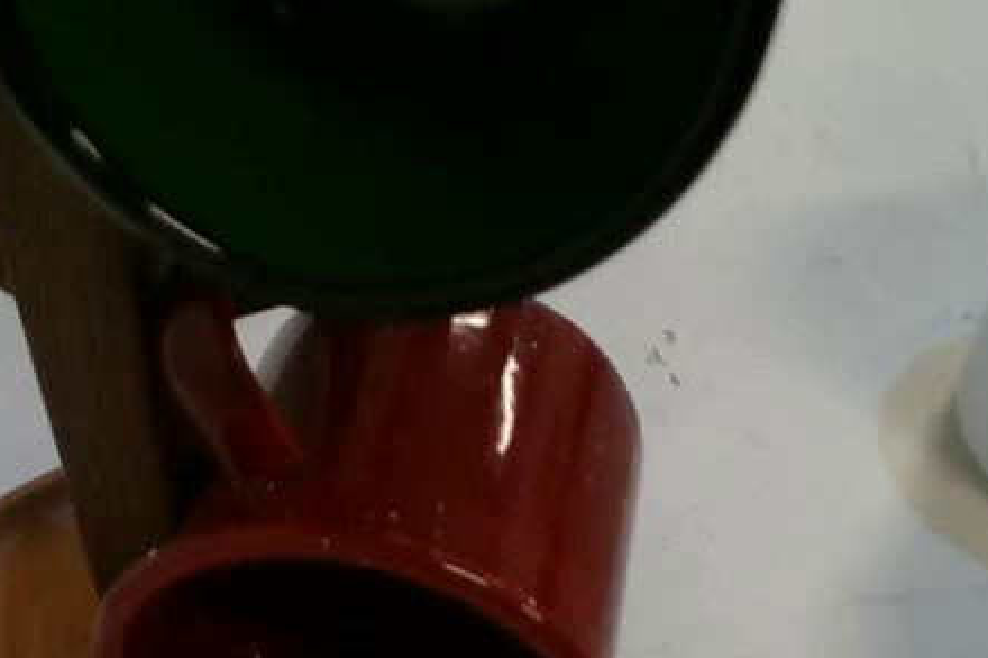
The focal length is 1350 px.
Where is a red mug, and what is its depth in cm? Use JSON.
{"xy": [398, 567], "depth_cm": 22.1}
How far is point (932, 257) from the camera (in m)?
0.473
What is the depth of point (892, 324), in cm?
45.0
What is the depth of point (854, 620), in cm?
37.2
